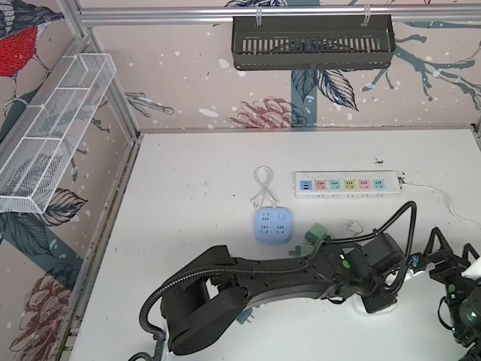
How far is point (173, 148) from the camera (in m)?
1.208
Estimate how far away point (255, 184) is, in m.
1.092
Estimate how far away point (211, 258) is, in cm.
49.8
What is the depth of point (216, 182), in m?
1.097
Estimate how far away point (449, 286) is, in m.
0.709
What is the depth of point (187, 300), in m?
0.488
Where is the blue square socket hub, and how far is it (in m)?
(272, 224), 0.982 m
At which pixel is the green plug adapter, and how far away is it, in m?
(318, 231), 0.984 m
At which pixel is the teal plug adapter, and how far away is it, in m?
(242, 318), 0.828 m
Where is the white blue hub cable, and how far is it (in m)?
(263, 174), 1.113 m
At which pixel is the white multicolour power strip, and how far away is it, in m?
(307, 184), 1.054 m
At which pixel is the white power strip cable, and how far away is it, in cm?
(460, 218), 101.0 cm
